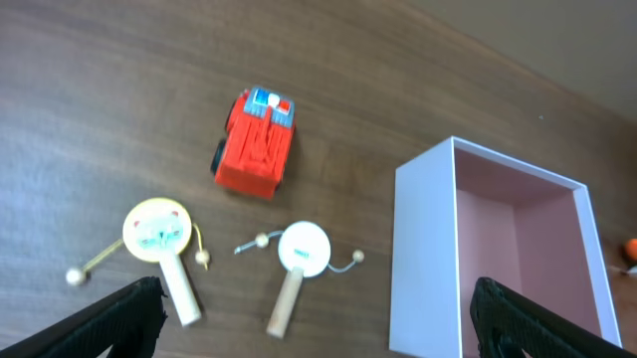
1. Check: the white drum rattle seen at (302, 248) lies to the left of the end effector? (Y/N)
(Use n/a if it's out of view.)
Y
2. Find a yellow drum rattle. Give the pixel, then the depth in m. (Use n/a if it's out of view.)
(158, 234), 0.256 m
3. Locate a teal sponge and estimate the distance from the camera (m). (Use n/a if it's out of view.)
n/a
